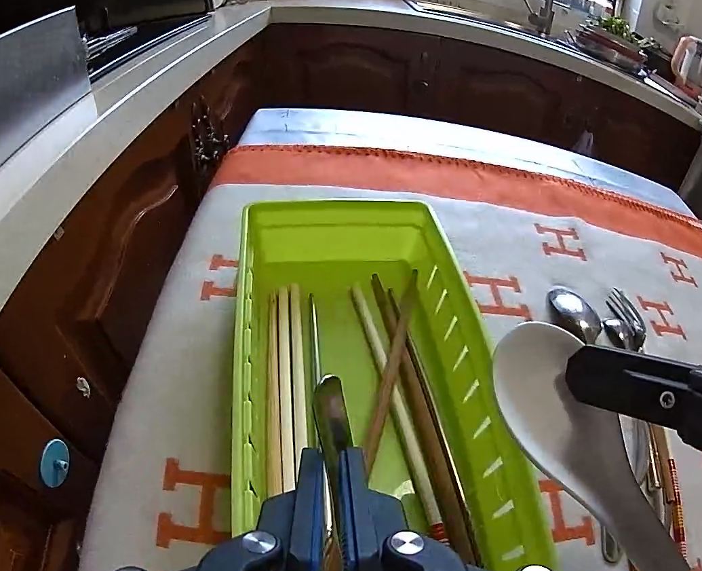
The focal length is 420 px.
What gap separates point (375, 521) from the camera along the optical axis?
0.08m

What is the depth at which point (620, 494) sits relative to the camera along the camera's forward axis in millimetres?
94

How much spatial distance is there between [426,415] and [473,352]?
0.129 ft

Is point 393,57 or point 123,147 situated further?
point 393,57

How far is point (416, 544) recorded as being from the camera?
69mm

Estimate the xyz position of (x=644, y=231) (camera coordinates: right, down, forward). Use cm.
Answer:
(33.3, -7.6, 39.0)

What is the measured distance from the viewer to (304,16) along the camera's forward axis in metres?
0.72

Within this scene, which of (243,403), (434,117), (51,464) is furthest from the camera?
(434,117)

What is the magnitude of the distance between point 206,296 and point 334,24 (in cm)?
72.3

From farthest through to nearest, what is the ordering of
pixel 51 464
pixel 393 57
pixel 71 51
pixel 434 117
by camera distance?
1. pixel 434 117
2. pixel 393 57
3. pixel 71 51
4. pixel 51 464

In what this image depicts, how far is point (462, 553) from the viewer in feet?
0.49

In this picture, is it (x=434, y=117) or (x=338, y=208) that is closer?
(x=338, y=208)

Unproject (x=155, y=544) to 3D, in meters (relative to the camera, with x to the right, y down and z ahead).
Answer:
(-0.086, 0.112, 0.143)

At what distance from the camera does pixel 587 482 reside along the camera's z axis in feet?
0.33

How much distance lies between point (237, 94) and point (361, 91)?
0.30m

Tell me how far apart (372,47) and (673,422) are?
2.834ft

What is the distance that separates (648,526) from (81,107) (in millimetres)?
411

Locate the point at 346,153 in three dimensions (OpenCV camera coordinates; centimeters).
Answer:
(-0.3, -13.1, 40.0)

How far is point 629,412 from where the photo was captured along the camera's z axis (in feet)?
0.32

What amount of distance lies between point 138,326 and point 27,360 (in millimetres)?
167

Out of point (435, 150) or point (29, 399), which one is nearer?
point (29, 399)

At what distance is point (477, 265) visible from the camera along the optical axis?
0.974 ft

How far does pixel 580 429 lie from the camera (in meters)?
0.11
